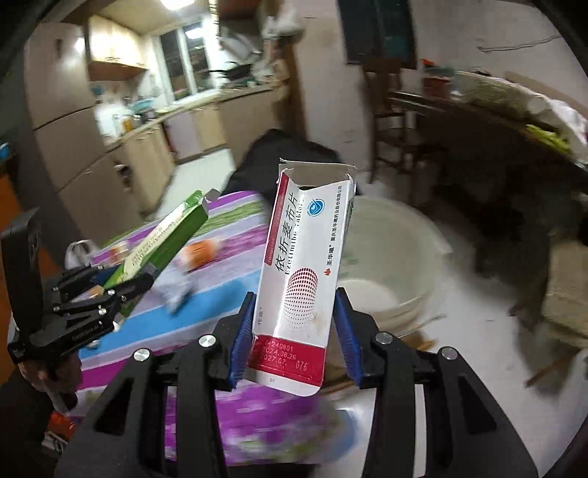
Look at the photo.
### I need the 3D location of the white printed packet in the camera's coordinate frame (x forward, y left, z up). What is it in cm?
(13.6, -1.0, 2.3)

